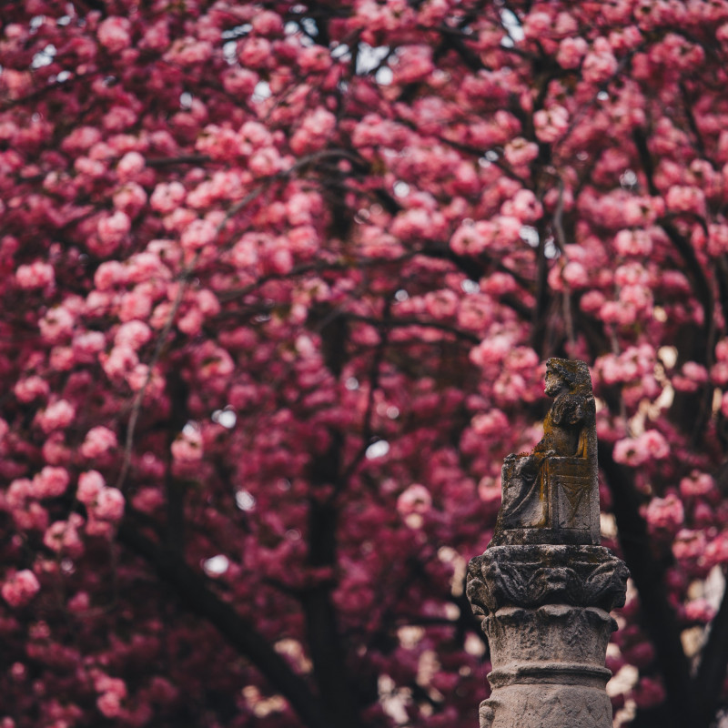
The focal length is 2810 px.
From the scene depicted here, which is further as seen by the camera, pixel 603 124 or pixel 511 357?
pixel 603 124

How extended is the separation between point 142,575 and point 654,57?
8597mm

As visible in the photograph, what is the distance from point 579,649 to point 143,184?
14.0 meters

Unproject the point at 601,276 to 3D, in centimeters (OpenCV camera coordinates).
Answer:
(193, -71, 2280)

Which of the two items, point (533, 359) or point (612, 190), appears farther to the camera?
point (612, 190)

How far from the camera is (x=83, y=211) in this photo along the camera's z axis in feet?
79.4

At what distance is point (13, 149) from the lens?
2358 cm

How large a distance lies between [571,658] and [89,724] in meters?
18.5

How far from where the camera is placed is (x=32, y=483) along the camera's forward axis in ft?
74.3

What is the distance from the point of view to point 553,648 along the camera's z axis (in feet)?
35.6

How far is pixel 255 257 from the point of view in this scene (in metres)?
22.8

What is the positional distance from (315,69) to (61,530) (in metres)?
4.28

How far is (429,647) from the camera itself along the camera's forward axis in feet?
104

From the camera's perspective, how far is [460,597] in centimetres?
3009

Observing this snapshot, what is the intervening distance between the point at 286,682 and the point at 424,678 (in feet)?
47.2

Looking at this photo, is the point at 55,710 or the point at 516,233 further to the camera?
the point at 55,710

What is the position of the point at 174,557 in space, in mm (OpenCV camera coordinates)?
(-1622, 1653, 24000)

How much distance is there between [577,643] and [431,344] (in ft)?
48.0

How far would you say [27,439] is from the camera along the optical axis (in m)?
24.0

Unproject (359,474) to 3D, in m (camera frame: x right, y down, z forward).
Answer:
(-0.05, 1.22, 31.05)

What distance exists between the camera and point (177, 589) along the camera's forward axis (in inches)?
938
